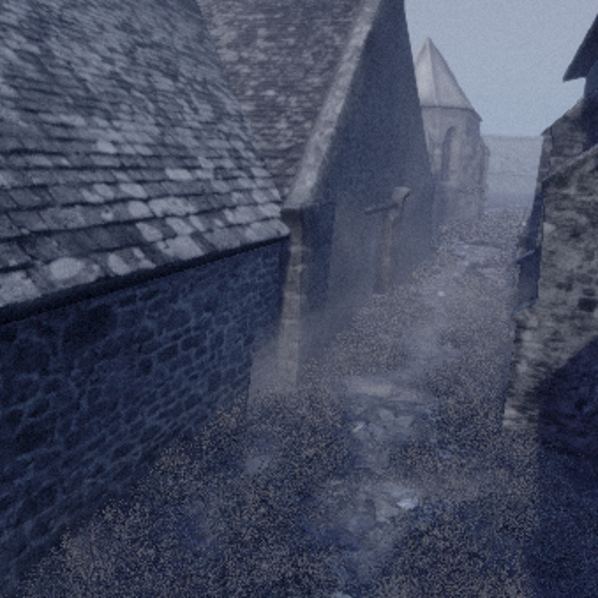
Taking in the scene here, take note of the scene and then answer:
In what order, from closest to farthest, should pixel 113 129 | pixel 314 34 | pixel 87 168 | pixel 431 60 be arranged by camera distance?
1. pixel 87 168
2. pixel 113 129
3. pixel 314 34
4. pixel 431 60

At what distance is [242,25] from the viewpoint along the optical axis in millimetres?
13870

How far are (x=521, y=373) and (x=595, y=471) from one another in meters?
1.66

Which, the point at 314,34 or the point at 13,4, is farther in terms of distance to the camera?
the point at 314,34

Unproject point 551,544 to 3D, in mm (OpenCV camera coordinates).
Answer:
(2734, 2615, 6122)

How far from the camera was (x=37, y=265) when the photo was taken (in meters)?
4.96

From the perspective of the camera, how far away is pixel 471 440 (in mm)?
8363

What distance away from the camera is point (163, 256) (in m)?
6.32

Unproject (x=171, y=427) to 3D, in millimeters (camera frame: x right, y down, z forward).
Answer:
(-1549, 1565, 7260)

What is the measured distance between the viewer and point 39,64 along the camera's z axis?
7146 mm

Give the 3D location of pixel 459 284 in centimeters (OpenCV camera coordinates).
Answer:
(537, -52, 1843)

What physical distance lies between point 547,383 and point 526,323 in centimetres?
89

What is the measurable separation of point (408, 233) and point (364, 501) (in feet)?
42.6

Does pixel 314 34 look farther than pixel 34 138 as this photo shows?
Yes

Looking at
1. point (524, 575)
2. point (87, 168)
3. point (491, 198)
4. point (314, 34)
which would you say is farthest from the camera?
point (491, 198)

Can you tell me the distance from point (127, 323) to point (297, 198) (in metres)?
4.37

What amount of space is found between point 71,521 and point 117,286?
233cm

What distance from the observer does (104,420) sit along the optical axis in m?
6.05

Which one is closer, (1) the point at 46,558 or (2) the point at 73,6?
(1) the point at 46,558

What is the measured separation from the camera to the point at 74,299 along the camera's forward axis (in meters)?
5.14

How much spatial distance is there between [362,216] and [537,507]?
819cm

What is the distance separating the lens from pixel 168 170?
7763 millimetres

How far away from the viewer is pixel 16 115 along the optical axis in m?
6.13
